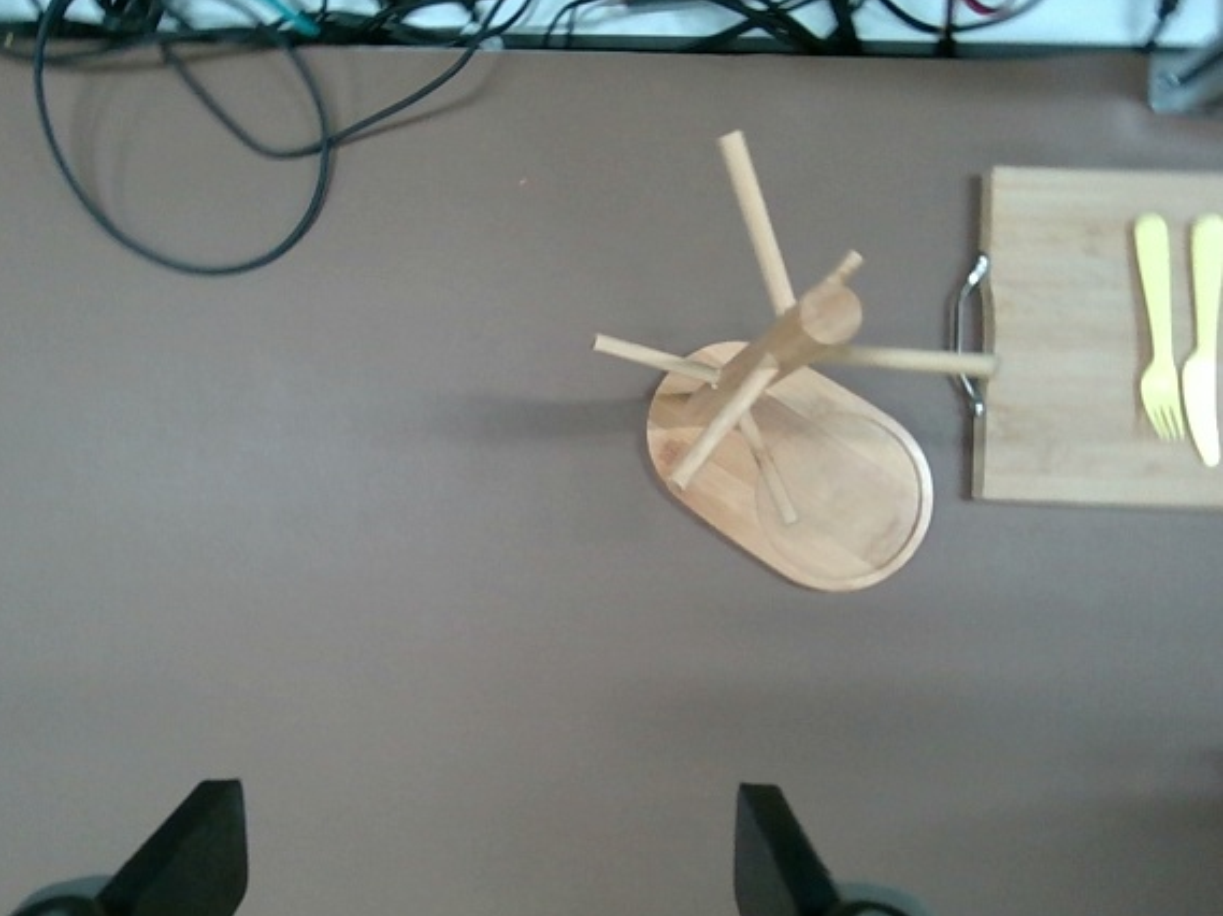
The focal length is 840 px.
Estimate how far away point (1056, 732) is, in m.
0.604
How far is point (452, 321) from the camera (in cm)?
61.2
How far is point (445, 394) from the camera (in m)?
0.612
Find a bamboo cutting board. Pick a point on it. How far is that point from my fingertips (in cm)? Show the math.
Where the fingertips would meet: at (489, 831), depth ≈ 16.4 cm
Bamboo cutting board: at (1062, 437), depth ≈ 58.8 cm
Ahead = object depth - fingertip depth = 58.8 - 16.4 = 42.4 cm
Right of the fingertips ≈ 38.1 cm
Down from the fingertips ≈ -11.9 cm
Distance = √(ahead² + right² + down²) = √(42.4² + 38.1² + (-11.9)²) = 58.2 cm
